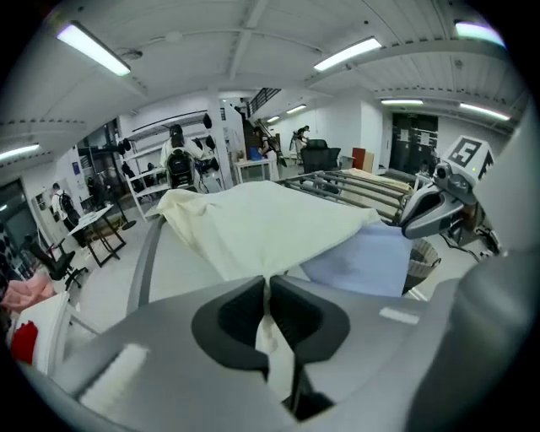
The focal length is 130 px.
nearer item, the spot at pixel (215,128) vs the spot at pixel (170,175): spot at pixel (170,175)
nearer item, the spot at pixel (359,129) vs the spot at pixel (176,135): spot at pixel (176,135)
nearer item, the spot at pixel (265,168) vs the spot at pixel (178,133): spot at pixel (178,133)
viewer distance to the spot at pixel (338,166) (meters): 3.6
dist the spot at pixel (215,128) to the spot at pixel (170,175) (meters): 1.9
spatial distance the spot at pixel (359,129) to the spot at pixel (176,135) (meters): 4.3
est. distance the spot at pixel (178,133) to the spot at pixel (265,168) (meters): 2.3
